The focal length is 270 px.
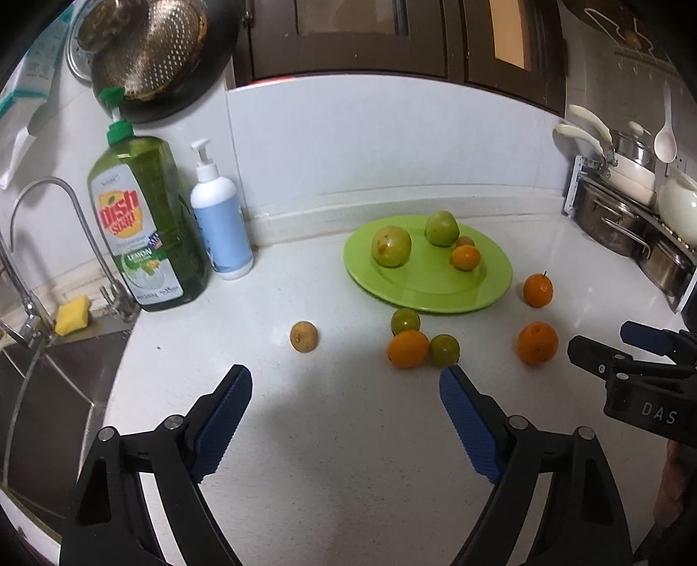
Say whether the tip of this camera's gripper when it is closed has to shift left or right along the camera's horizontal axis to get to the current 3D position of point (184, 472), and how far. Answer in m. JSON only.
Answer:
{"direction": "left", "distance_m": 0.041}

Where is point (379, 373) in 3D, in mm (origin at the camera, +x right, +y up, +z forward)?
(29, -67, 223)

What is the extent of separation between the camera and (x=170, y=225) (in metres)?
0.251

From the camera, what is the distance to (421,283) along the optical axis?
30.5cm

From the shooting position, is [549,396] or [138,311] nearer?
[549,396]

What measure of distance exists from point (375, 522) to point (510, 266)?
1.041 ft

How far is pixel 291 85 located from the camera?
0.273m

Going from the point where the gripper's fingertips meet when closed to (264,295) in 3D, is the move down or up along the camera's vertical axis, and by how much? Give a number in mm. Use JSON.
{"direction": "up", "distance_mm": 36}

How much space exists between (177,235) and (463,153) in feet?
1.505

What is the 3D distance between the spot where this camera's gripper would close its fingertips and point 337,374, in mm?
100

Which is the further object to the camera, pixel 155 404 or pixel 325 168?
pixel 325 168

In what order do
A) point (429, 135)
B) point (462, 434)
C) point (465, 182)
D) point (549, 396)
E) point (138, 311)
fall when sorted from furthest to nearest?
1. point (465, 182)
2. point (429, 135)
3. point (138, 311)
4. point (549, 396)
5. point (462, 434)

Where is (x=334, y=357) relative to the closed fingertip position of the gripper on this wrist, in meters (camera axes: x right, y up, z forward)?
(-0.009, -0.021, 0.110)

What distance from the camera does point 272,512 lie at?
0.440 ft

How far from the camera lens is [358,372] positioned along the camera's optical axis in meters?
0.225

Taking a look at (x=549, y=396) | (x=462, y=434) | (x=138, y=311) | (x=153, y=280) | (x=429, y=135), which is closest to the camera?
(x=462, y=434)

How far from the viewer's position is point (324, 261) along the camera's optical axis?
0.362 meters

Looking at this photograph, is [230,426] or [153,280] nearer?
[230,426]

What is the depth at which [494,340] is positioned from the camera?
0.238 meters

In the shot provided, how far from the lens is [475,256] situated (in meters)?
0.303

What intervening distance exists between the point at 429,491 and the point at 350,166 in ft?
1.332

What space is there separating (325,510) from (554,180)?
741mm

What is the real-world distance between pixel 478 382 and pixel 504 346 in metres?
0.057

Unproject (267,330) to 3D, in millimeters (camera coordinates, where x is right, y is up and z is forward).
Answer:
(-81, -36, 269)

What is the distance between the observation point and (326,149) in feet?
1.137

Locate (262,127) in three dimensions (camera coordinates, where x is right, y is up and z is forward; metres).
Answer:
(-0.115, 0.233, 0.303)

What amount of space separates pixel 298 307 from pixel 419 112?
1.118 feet
